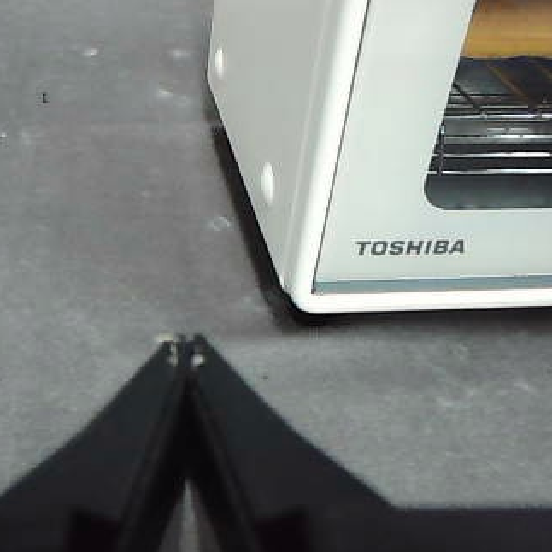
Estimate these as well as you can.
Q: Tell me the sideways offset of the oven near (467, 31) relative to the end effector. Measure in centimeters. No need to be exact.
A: 9 cm right.
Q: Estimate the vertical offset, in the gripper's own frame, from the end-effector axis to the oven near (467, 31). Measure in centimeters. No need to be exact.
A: 4 cm up.
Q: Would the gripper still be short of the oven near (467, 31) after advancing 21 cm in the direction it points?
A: No.
